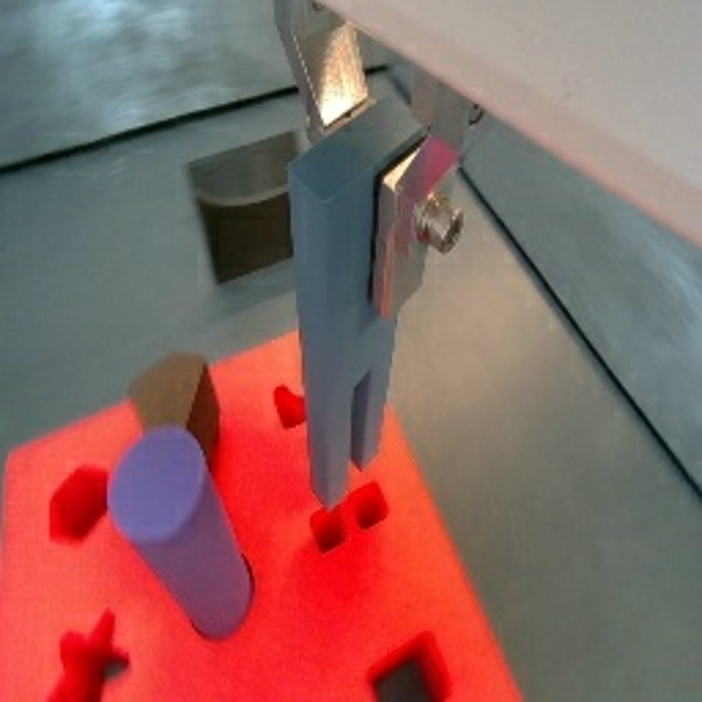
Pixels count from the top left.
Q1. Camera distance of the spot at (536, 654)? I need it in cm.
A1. 25.6 centimetres.

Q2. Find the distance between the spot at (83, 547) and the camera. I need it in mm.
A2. 235 millimetres.

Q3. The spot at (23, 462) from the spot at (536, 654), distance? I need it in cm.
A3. 32.3 centimetres.

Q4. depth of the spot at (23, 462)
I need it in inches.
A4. 10.2 inches.

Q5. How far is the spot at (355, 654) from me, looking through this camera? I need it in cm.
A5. 21.1 centimetres.

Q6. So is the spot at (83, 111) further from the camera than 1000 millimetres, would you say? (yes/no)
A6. No.

